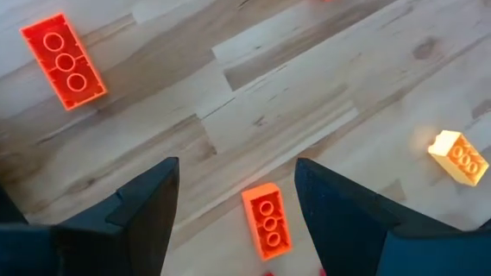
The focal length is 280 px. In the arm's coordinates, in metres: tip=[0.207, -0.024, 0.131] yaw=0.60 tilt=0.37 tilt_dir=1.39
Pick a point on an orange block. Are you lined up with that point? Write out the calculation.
Orange block: at (267, 218)
Where the gripper would land: (185, 130)
Gap right in the picture ≈ 0.072 m
Gap up in the picture ≈ -0.082 m
Picture right, in the arm's axes = (cos(yaw), sin(yaw)) = (cos(0.60), sin(0.60)) = (0.825, 0.565)
Picture up, in the arm's axes = (-sin(yaw), cos(yaw)) = (-0.565, 0.825)
Move = gap right × picture right + gap up × picture up = 0.072 × (0.825, 0.565) + (-0.082) × (-0.565, 0.825) = (0.106, -0.027) m
Goal = tip + move = (0.207, -0.024) + (0.106, -0.027) = (0.313, -0.051) m
Length of the move = √(0.106² + (-0.027)²) = 0.109 m
Lined up (within 0.02 m)? 0.109 ≥ 0.02, so no
